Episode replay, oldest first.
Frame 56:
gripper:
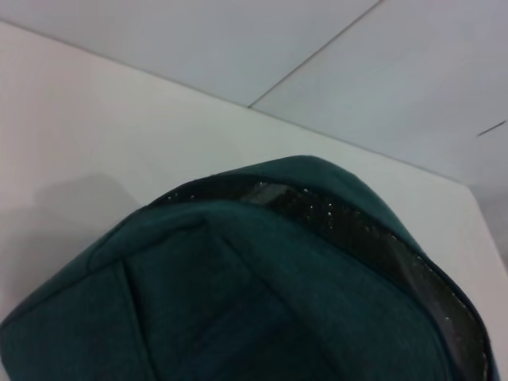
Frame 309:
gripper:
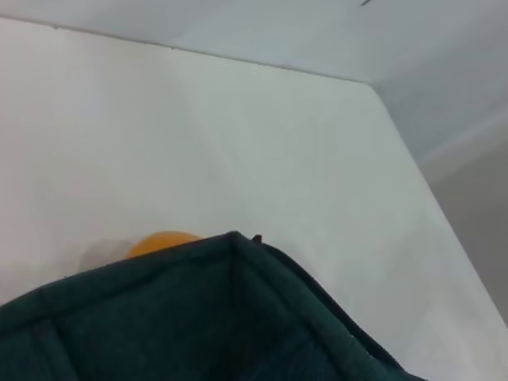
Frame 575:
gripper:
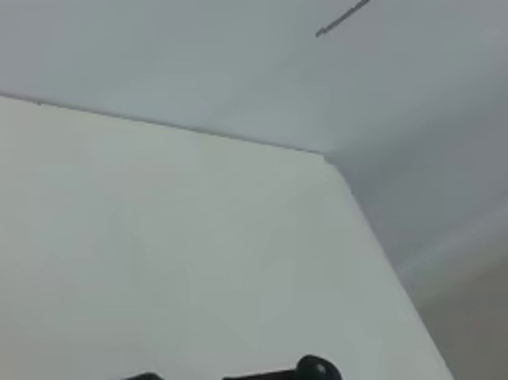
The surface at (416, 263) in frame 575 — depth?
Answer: 146.6 centimeters
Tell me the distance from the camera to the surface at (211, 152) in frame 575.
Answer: 78.5 centimeters
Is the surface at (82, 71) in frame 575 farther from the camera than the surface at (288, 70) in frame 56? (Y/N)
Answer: Y
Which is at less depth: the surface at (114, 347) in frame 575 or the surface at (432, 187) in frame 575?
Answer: The surface at (114, 347) in frame 575
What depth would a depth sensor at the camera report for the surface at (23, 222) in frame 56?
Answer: 31.0 centimeters
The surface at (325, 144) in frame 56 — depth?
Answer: 62.8 centimeters
